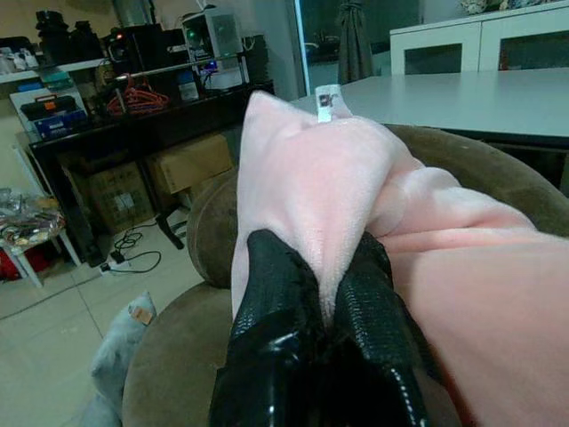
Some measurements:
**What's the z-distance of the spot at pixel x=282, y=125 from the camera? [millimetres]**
about 130 millimetres

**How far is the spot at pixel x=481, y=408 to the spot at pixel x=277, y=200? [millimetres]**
about 58 millimetres

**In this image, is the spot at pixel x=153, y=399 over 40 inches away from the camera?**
no

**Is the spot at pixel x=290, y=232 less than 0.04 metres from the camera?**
no

